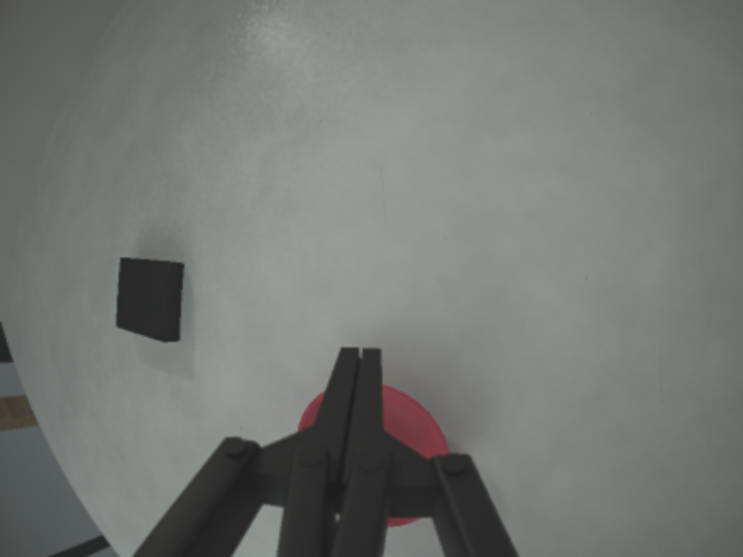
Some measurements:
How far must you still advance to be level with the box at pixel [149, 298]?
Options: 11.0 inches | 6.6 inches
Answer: 6.6 inches
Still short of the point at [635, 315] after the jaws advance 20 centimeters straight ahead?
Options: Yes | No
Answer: No
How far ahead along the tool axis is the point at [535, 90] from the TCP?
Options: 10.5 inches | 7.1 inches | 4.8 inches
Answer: 7.1 inches
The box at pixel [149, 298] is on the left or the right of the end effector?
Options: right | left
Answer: left
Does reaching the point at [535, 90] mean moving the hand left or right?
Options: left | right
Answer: right
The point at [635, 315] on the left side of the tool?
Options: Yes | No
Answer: No
